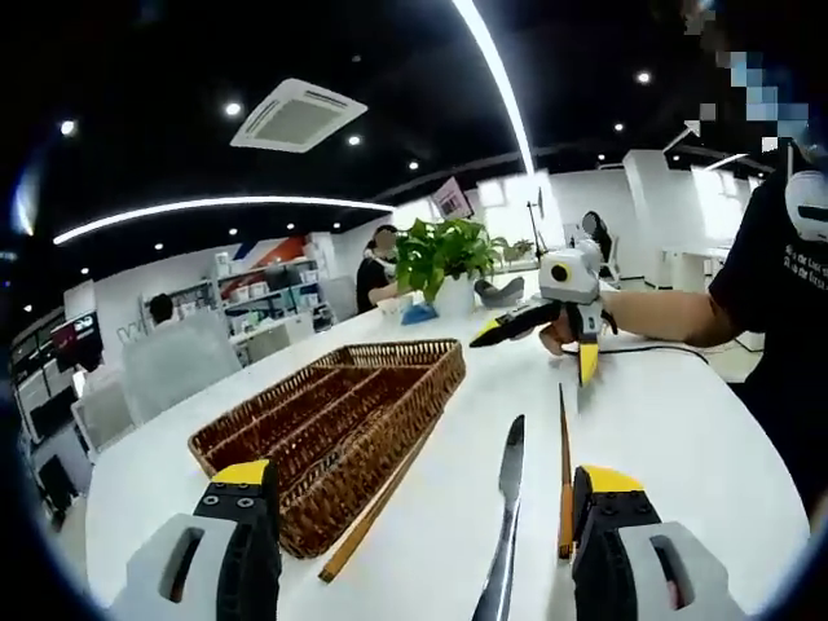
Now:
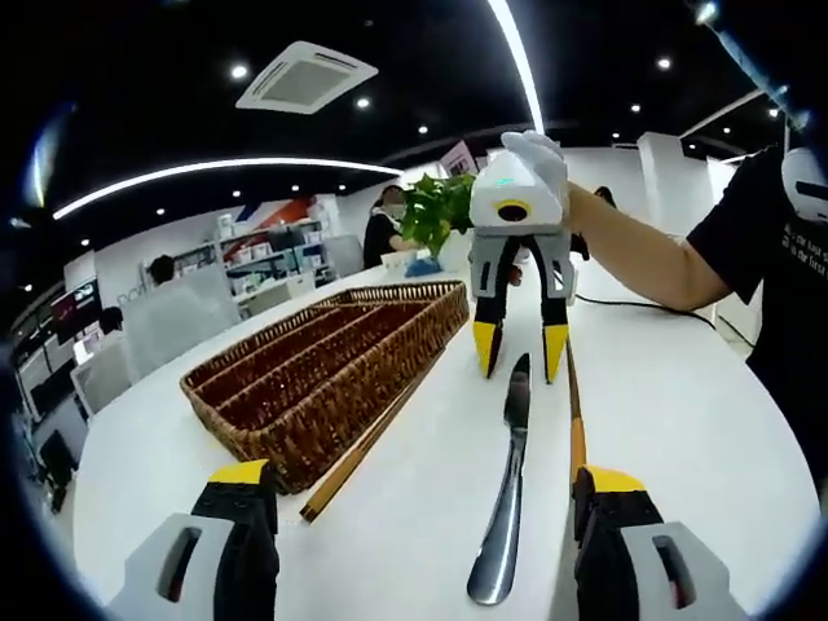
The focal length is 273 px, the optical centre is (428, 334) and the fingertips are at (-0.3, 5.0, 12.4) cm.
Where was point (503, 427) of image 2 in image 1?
[497, 495]
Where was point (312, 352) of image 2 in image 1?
[316, 423]
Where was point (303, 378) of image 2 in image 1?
[309, 447]
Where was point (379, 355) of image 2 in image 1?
[381, 433]
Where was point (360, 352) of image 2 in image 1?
[362, 421]
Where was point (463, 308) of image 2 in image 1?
[459, 367]
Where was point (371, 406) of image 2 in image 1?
[376, 477]
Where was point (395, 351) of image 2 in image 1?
[395, 425]
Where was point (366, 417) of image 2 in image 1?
[371, 487]
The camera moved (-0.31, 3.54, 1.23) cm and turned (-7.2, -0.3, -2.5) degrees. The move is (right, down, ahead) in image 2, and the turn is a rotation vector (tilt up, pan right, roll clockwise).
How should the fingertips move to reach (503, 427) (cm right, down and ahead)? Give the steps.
Same point in image 1: (497, 495)
Lens distortion: too large to triangulate
Estimated depth ≈ 17.2 cm
Right of the camera ≈ 5.1 cm
Down from the camera ≈ 6.2 cm
From the fingertips = (right, down, depth) - fingertips = (5.1, 6.2, 17.2) - (-0.3, 5.0, 12.4) = (5.4, 1.2, 4.8) cm
Between the fingers? no
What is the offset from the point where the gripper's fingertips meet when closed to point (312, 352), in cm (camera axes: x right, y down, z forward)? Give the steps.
Same point in image 1: (316, 423)
Lens distortion: too large to triangulate
Estimated depth ≈ 25.2 cm
Right of the camera ≈ -11.4 cm
Down from the camera ≈ 1.7 cm
From the fingertips = (right, down, depth) - fingertips = (-11.4, 1.7, 25.2) - (-0.3, 5.0, 12.4) = (-11.1, -3.3, 12.8) cm
Between the fingers? no
